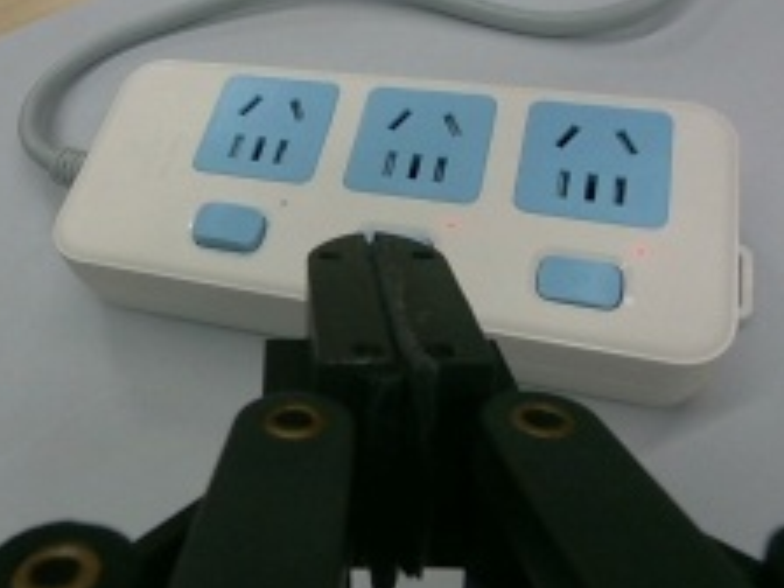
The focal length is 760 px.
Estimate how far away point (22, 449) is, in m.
0.203
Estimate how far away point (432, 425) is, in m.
0.079
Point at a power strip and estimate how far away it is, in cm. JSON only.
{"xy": [568, 190], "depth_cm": 17.8}
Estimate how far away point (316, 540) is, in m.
0.057
